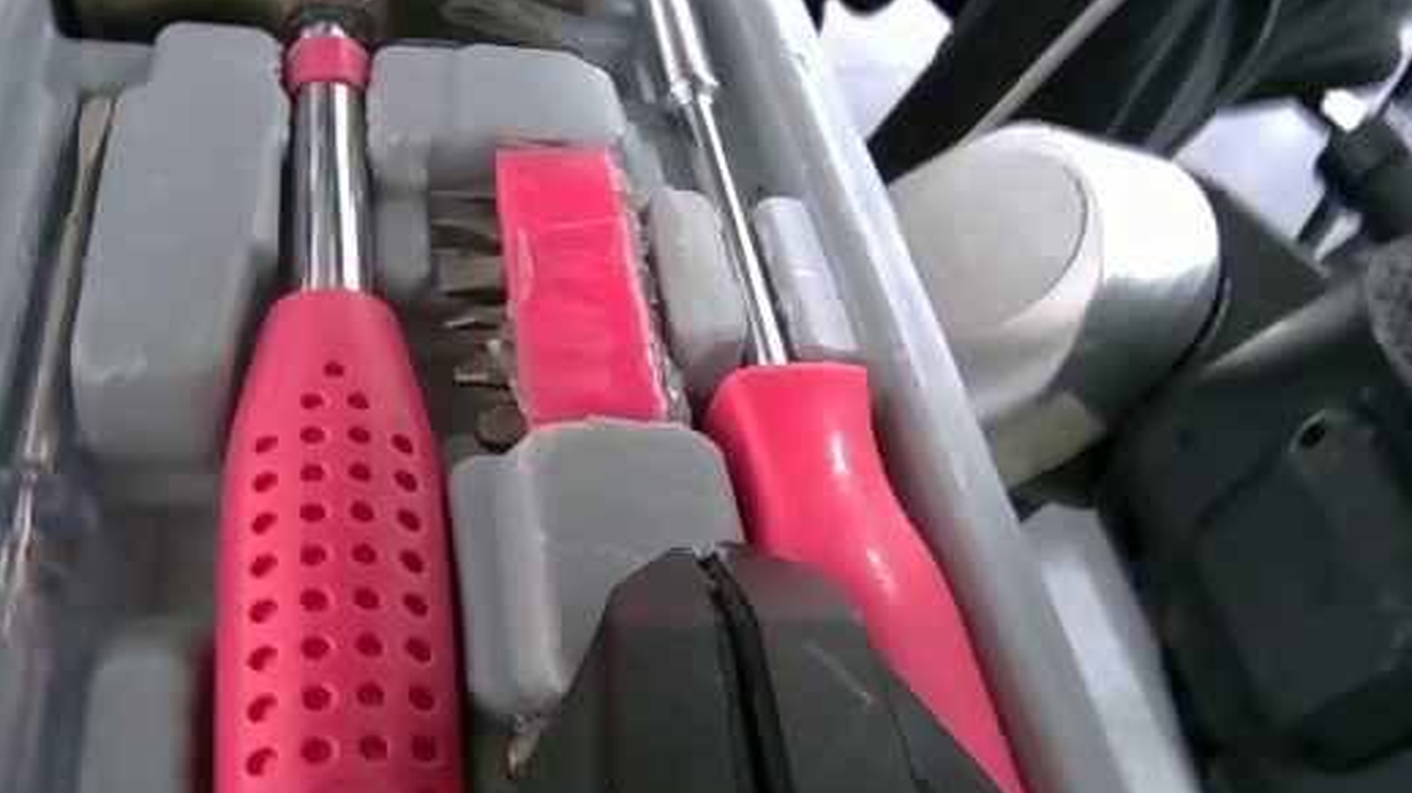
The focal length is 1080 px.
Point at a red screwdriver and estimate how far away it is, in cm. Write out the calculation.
Position in the image: (838, 478)
Endpoints: (727, 462), (867, 407)
Span in pixels = sqrt((867 - 727)^2 + (462 - 407)^2) = 150 px
Physical span ≈ 1.7 cm
Distance from the camera = focal length * physical span / span in pixels = 1080 * 1.7 / 150 = 12.2 cm
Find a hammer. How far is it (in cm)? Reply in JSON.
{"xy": [339, 723], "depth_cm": 9.4}
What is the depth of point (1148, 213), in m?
0.271
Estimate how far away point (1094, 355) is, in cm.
27.3
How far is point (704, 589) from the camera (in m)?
0.087
